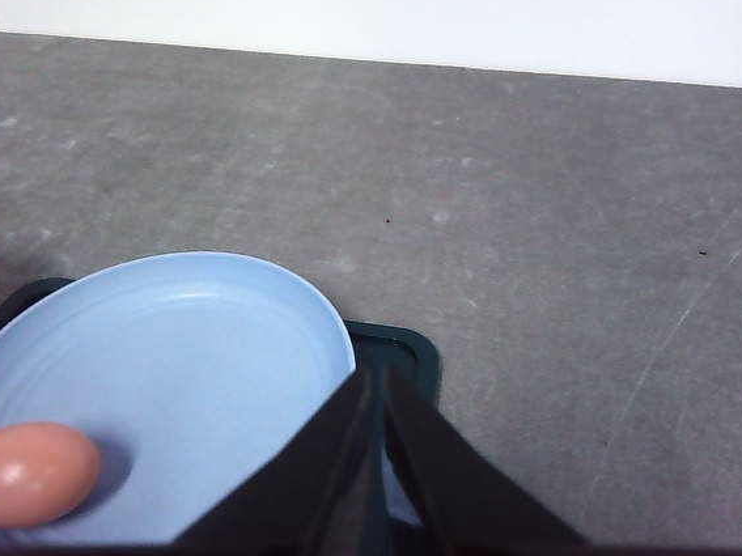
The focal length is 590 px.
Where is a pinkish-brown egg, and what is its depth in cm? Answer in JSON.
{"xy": [24, 475], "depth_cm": 24.7}
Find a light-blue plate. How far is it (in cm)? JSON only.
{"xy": [189, 360], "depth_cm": 33.4}
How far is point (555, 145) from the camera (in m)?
0.539
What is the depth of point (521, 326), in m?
0.370
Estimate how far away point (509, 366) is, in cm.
34.6
